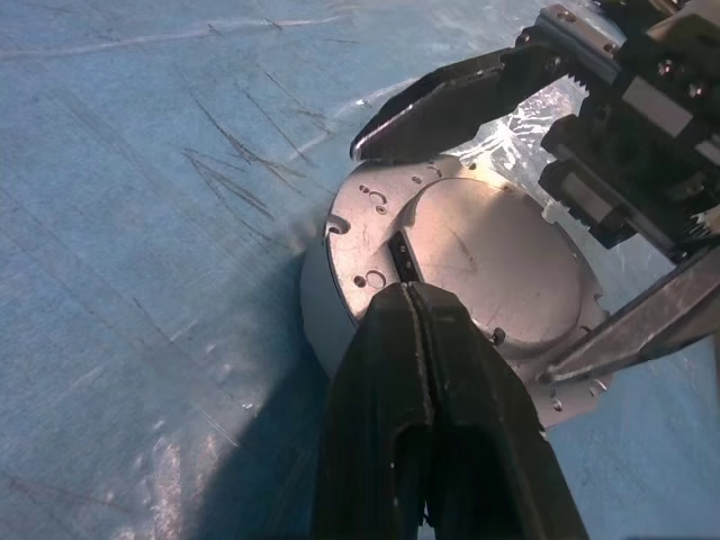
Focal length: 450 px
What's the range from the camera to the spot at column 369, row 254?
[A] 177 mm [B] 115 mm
[B]
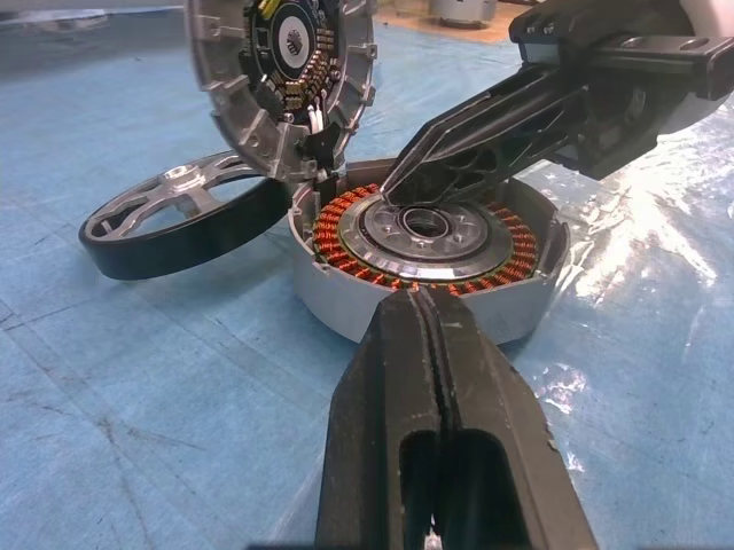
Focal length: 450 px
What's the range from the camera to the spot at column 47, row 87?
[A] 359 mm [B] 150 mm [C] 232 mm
[A]
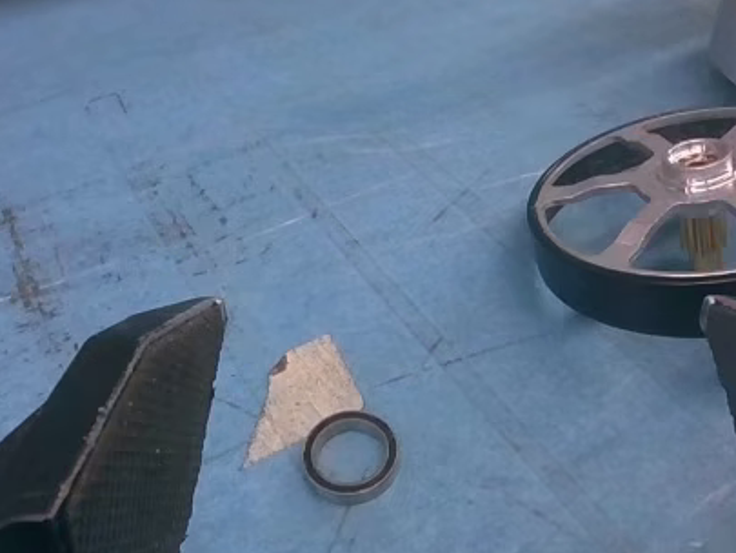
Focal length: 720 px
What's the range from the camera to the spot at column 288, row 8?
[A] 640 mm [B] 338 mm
[B]
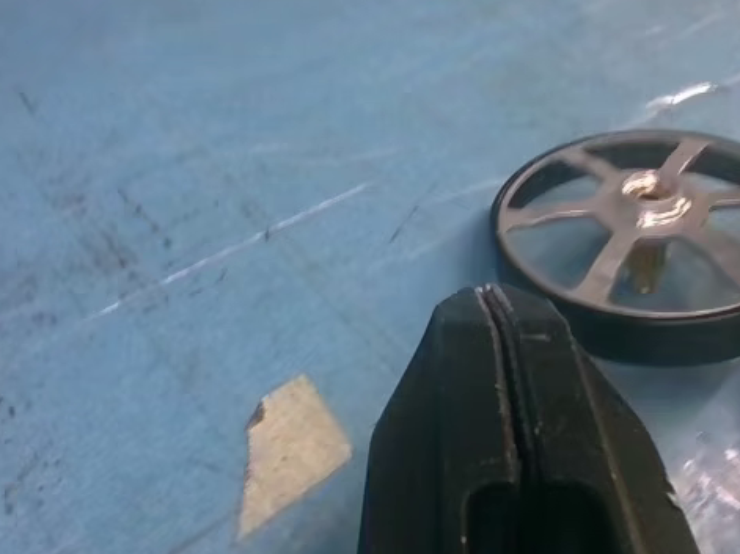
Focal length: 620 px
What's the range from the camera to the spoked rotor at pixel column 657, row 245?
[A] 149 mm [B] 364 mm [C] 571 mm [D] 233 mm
[A]
